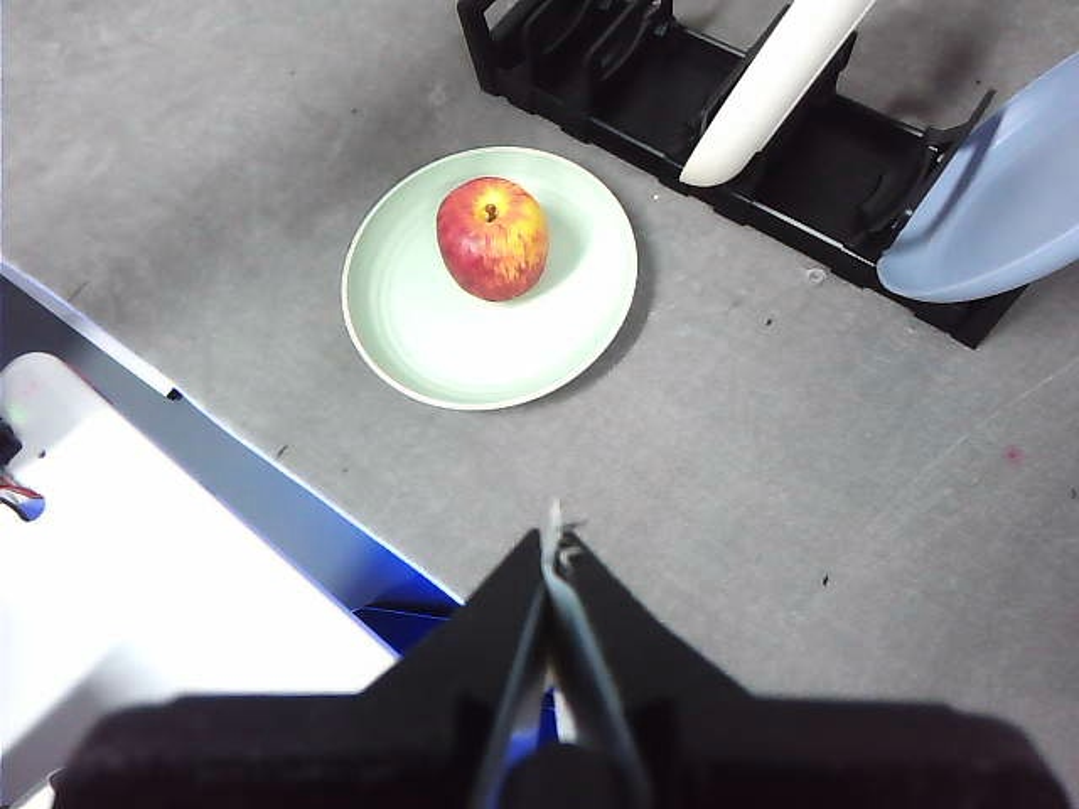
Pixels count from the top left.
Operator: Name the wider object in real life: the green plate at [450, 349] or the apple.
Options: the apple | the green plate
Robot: the green plate
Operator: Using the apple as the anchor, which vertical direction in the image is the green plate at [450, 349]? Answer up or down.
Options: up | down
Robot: down
